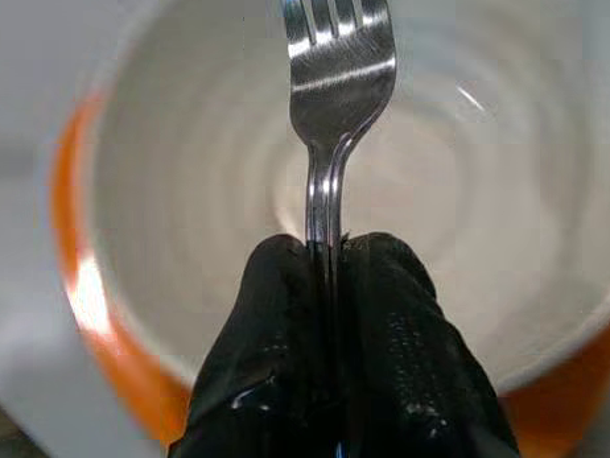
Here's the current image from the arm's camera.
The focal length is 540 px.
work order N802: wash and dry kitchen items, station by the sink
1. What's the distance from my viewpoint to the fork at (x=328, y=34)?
roughly 11.7 centimetres
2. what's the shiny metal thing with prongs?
a fork
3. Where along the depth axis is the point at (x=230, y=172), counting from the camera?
roughly 18.3 centimetres
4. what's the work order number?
the work order number is N802.
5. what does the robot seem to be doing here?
moving a utensil over a bowl
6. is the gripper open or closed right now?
it's closed, with its black fingers pinching a handle.
